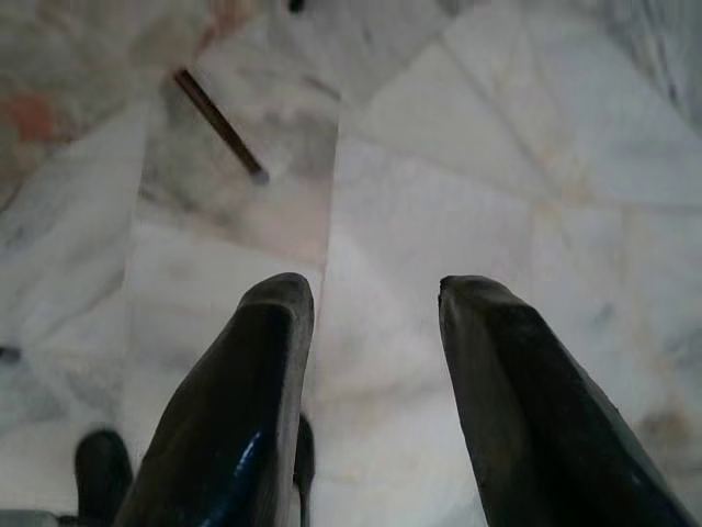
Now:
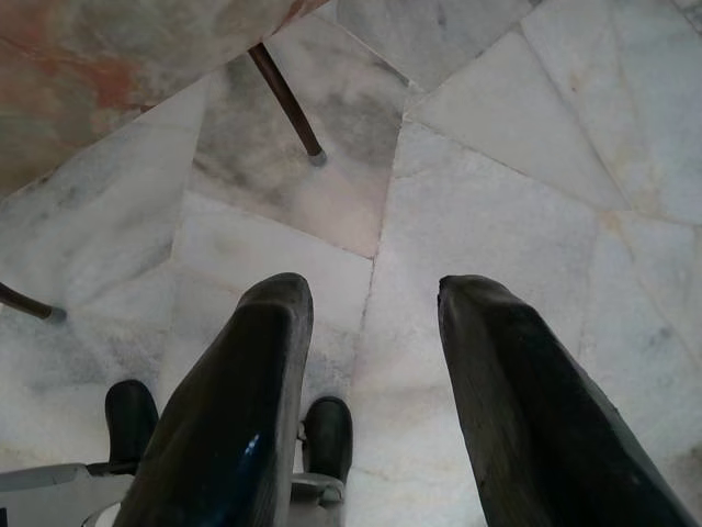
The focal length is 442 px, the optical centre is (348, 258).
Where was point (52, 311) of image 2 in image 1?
[5, 351]
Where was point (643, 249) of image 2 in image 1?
[578, 234]
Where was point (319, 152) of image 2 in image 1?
[260, 170]
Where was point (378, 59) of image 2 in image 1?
[311, 78]
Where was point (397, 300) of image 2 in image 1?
[349, 306]
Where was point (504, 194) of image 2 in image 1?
[442, 195]
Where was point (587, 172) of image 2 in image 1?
[518, 167]
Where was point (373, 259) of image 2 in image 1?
[323, 269]
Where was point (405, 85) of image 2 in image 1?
[338, 99]
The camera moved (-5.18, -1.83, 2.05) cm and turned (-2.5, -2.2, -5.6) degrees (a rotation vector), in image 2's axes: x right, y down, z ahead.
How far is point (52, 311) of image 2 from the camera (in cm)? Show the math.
Match in image 1: (5, 351)
Lens distortion: small
Corrected for the turn = (5, 351) rotated by (2.5, 2.2, 5.6) degrees = (27, 297)
Shift in x = 27 - 52 = -25 px
Pixels from centre = 27 - 348 = -321 px
Depth = (focal length * move right - pixels from centre * move ahead) / shift = (442 * (-5.18) - (-321) * 2.05) / (-25) = (-2289.56 - (-658.05)) / (-25) = -1631.51 / (-25) = 65.3 cm
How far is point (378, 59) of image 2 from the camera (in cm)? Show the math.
Match in image 1: (311, 78)
Lens distortion: small
Corrected for the turn = (311, 78) rotated by (2.5, 2.2, 5.6) degrees = (346, 53)
Shift in x = 346 - 378 = -32 px
Pixels from centre = 346 - 348 = -2 px
Depth = (focal length * move right - pixels from centre * move ahead) / shift = (442 * (-5.18) - (-2) * 2.05) / (-32) = (-2289.56 - (-4.1)) / (-32) = -2285.46 / (-32) = 71.4 cm
